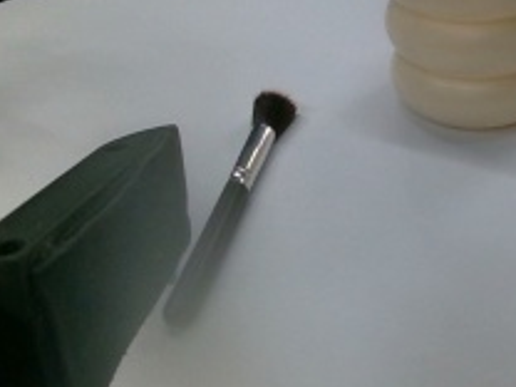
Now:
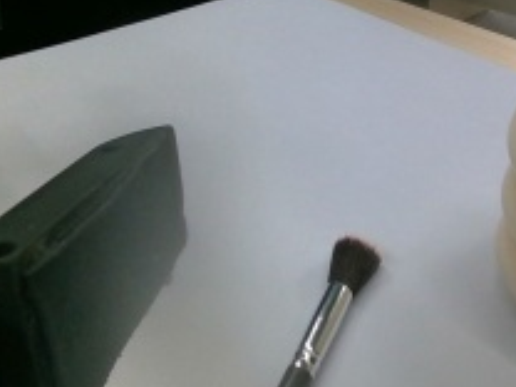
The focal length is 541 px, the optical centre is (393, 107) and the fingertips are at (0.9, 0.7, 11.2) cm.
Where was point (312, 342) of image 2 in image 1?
[244, 165]
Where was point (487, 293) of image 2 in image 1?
[391, 115]
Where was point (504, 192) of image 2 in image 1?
[389, 24]
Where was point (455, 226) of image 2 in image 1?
[360, 78]
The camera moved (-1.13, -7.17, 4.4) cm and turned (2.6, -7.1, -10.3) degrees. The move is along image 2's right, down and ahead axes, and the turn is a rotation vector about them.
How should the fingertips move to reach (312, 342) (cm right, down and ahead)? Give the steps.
In image 1: (244, 165)
Lens distortion: small
Corrected for the turn = (244, 165) rotated by (-2.6, 7.1, 10.3) degrees = (303, 167)
Disparity in y = 167 − 342 = -175 px
Pixels from centre = 167 − 107 = 60 px
Depth = (focal length × move down − pixels from centre × move ahead) ÷ disparity = (541 × (-7.17) − 60 × 4.4) ÷ (-175) = (-3878.97 − 264) ÷ (-175) = -4142.97 ÷ (-175) = 23.7 cm
Right of the camera = (x − centre x) × depth ÷ focal length = (312 − 393) × 23.7 ÷ 541 = -3.5 cm
Down from the camera = (y − centre y) × depth ÷ focal length = (342 − 107) × 23.7 ÷ 541 = 10.3 cm
From the fingertips = (right, down, depth) − fingertips = (-3.5, 10.3, 23.7) − (0.9, 0.7, 11.2) = (-4.4, 9.6, 12.5) cm
Would the fingertips close on that exact spot? no
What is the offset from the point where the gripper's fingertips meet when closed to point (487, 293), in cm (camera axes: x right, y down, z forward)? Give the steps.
In image 1: (391, 115)
Lens distortion: small
Corrected for the turn = (391, 115) rotated by (-2.6, 7.1, 10.3) degrees = (454, 145)
Disparity in y = 145 − 293 = -148 px
Pixels from centre = 145 − 107 = 38 px
Depth = (focal length × move down − pixels from centre × move ahead) ÷ disparity = (541 × (-7.17) − 38 × 4.4) ÷ (-148) = (-3878.97 − 167.2) ÷ (-148) = -4046.17 ÷ (-148) = 27.3 cm
Right of the camera = (x − centre x) × depth ÷ focal length = (487 − 393) × 27.3 ÷ 541 = 4.7 cm
Down from the camera = (y − centre y) × depth ÷ focal length = (293 − 107) × 27.3 ÷ 541 = 9.4 cm
From the fingertips = (right, down, depth) − fingertips = (4.7, 9.4, 27.3) − (0.9, 0.7, 11.2) = (3.8, 8.7, 16.1) cm
Would the fingertips close on that exact spot? no
